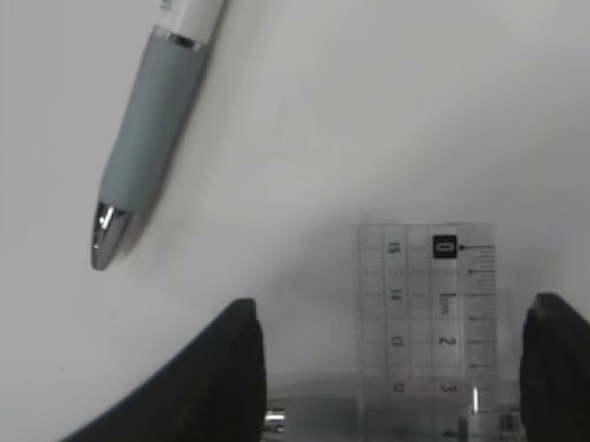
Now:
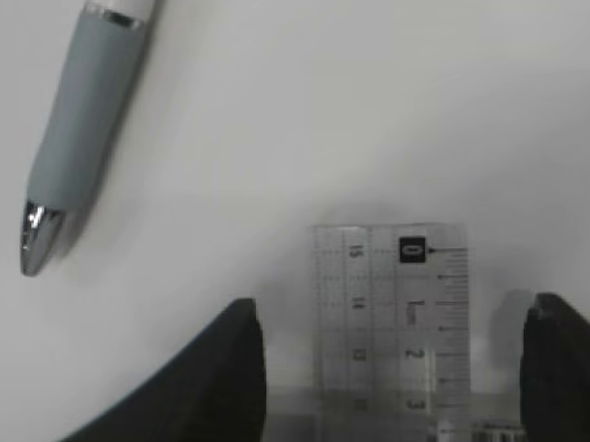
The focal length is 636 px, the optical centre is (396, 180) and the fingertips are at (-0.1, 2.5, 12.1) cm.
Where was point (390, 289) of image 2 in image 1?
[425, 282]
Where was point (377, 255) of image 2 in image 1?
[413, 251]
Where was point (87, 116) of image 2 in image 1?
[153, 127]
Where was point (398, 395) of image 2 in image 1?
[432, 379]
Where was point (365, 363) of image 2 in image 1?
[403, 349]
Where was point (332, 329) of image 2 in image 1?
[372, 318]
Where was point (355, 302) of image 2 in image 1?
[393, 294]
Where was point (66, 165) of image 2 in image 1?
[134, 171]
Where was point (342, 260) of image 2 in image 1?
[381, 256]
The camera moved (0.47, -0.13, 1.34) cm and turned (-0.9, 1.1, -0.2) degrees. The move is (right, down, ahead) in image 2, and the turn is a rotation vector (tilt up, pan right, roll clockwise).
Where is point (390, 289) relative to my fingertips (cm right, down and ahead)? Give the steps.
Same point in image 1: (425, 282)
Lens distortion: small
With the camera's turn undone = (425, 282) rotated by (0.9, -1.1, 0.2) degrees = (412, 272)
Disparity in x = 412 - 390 = 22 px
Pixels from centre = 412 - 396 = 16 px
Depth = (focal length * move right - pixels from centre * move ahead) / disparity = (636 * 0.47 - 16 * 1.34) / 22 = (298.92 - 21.44) / 22 = 277.48 / 22 = 12.6 cm
Right of the camera = (x - centre x) * depth / focal length = (390 - 396) * 12.6 / 636 = -0.1 cm
Down from the camera = (y - centre y) * depth / focal length = (289 - 180) * 12.6 / 636 = 2.2 cm
From the fingertips = (right, down, depth) - fingertips = (-0.1, 2.2, 12.6) - (-0.1, 2.5, 12.1) = (0.0, -0.3, 0.5) cm
Between the fingers? maybe
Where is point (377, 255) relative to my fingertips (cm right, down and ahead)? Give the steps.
Same point in image 1: (413, 251)
Lens distortion: small
With the camera's turn undone = (413, 251) rotated by (0.9, -1.1, 0.2) degrees = (401, 241)
Disparity in x = 401 - 377 = 24 px
Pixels from centre = 401 - 396 = 5 px
Depth = (focal length * move right - pixels from centre * move ahead) / disparity = (636 * 0.47 - 5 * 1.34) / 24 = (298.92 - 6.7) / 24 = 292.22 / 24 = 12.2 cm
Right of the camera = (x - centre x) * depth / focal length = (377 - 396) * 12.2 / 636 = -0.4 cm
Down from the camera = (y - centre y) * depth / focal length = (255 - 180) * 12.2 / 636 = 1.4 cm
From the fingertips = (right, down, depth) - fingertips = (-0.4, 1.4, 12.2) - (-0.1, 2.5, 12.1) = (-0.3, -1.1, 0.1) cm
Between the fingers? maybe
